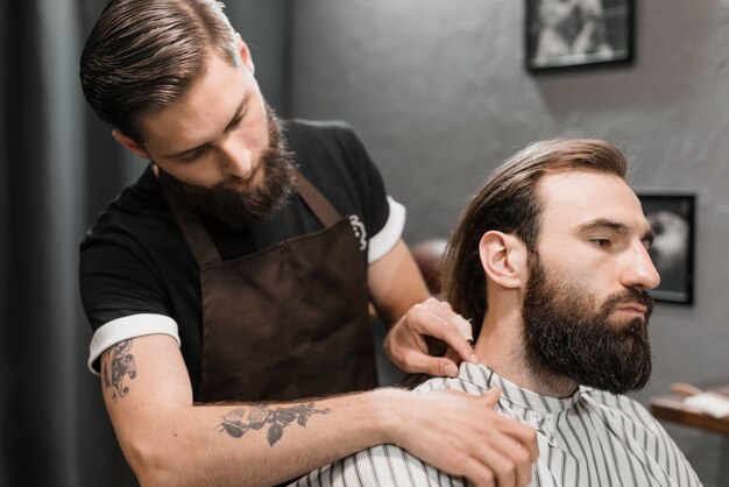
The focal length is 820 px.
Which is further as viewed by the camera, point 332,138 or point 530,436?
point 332,138

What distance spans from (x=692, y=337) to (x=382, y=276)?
101 cm

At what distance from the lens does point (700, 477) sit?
7.99 ft

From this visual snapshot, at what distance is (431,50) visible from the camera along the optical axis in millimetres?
3162

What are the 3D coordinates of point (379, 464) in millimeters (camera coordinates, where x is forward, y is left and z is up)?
(1377, -25, -372)

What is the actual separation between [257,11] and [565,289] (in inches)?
91.8

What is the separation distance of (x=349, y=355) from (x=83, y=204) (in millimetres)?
1263

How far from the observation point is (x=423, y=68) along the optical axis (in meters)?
3.20

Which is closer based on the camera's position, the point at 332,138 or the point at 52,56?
the point at 332,138

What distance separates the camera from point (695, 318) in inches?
94.5

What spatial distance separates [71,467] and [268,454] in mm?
1566

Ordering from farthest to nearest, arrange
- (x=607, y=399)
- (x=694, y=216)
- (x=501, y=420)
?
(x=694, y=216), (x=607, y=399), (x=501, y=420)

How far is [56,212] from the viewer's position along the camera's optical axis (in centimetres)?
261

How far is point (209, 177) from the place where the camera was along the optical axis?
1636 mm

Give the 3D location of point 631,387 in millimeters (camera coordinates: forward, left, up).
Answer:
(1503, -492, -265)

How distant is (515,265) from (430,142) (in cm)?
166

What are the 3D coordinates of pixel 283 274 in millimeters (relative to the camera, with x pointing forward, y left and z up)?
(1825, 181, -69)

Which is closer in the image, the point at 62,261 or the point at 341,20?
the point at 62,261

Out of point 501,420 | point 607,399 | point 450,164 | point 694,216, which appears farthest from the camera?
point 450,164

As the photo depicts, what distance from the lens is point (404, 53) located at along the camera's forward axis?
327cm

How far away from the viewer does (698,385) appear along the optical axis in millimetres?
2402

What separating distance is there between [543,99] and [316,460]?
1.80 m

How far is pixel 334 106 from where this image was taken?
3574mm
